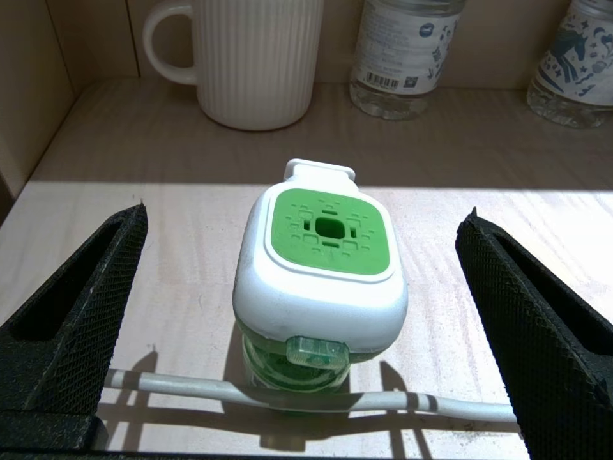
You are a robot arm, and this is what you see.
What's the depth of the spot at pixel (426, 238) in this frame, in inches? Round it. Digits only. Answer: 10
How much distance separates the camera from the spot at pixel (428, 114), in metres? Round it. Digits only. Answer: 0.35
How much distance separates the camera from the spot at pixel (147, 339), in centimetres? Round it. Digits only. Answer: 18
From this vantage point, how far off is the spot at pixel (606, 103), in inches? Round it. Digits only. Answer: 13
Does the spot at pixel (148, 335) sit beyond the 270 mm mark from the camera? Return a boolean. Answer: False
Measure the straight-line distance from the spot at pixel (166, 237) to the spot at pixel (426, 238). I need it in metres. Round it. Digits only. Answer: 0.15
